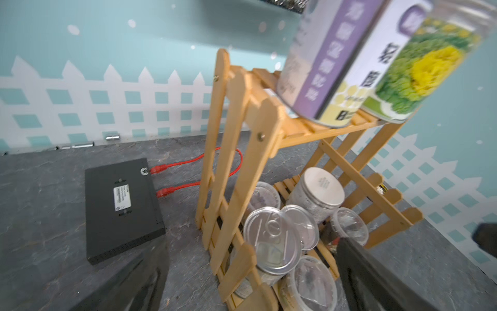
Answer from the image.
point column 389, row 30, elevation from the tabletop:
13 inches
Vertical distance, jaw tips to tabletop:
9 inches
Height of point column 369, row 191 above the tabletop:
5 inches
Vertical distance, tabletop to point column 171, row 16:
10 inches
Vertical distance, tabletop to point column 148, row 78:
5 inches
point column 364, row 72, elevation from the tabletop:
13 inches
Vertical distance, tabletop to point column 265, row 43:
9 inches
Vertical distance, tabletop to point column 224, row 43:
9 inches
